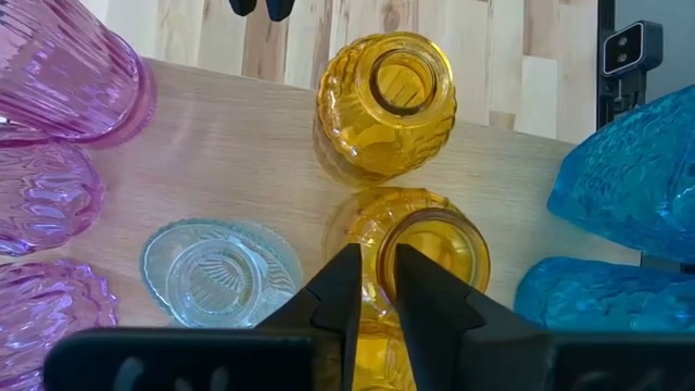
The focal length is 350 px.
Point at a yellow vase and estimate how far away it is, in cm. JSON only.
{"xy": [387, 96], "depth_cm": 12.3}
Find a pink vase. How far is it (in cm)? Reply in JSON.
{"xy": [78, 88], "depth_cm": 14.8}
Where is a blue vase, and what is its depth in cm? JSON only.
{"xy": [623, 190], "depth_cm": 16.7}
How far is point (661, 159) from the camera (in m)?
0.155
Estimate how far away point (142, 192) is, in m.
0.202
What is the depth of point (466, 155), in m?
0.230
